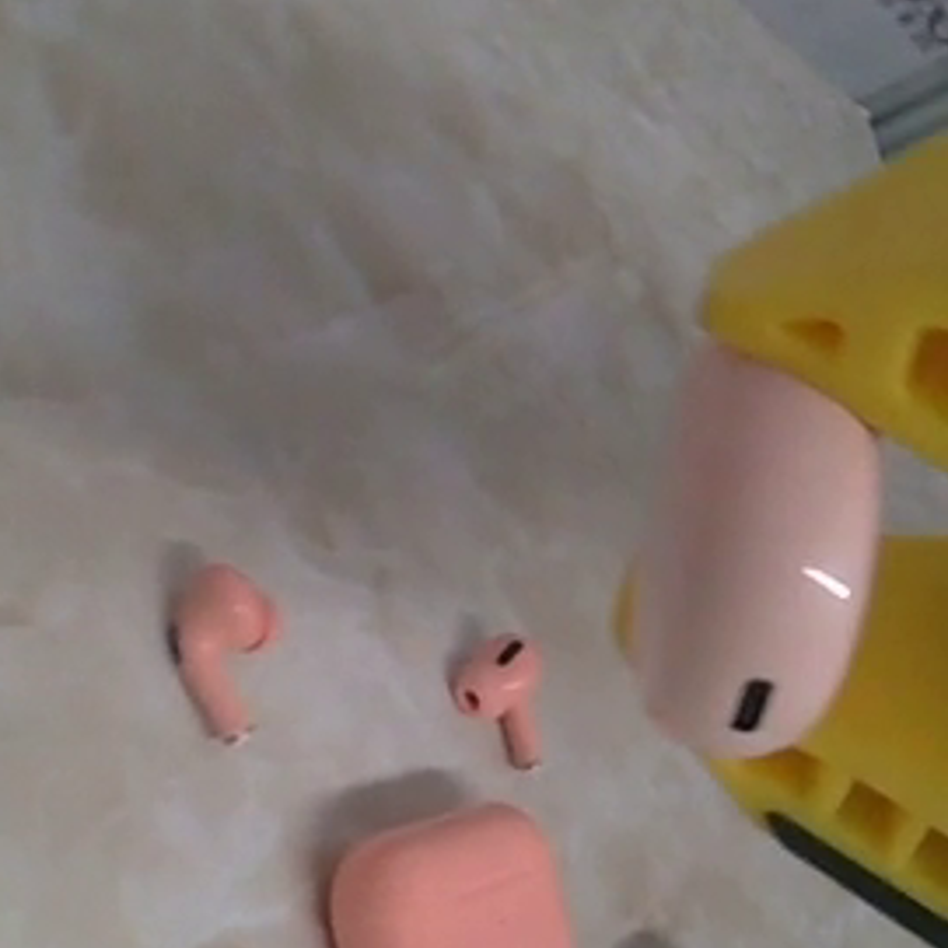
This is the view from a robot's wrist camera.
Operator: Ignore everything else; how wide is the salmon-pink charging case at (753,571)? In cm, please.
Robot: 2.3 cm
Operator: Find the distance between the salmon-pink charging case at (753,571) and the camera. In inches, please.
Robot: 5.4 in
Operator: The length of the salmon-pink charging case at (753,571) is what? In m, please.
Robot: 0.041 m
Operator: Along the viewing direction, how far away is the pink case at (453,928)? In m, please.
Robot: 0.257 m
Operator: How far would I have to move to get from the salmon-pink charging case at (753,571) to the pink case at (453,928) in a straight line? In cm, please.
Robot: 13.9 cm
